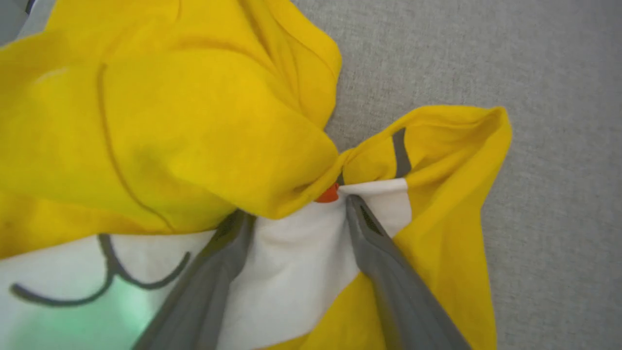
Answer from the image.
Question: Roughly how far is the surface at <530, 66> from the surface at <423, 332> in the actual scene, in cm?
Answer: 14.6 centimeters.

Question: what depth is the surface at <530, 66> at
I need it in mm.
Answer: 119 millimeters.

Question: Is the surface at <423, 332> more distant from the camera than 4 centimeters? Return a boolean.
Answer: True

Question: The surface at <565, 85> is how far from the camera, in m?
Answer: 0.119 meters.

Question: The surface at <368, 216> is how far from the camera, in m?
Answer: 0.091 meters.

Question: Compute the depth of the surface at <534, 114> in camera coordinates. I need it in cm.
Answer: 11.4 centimeters.

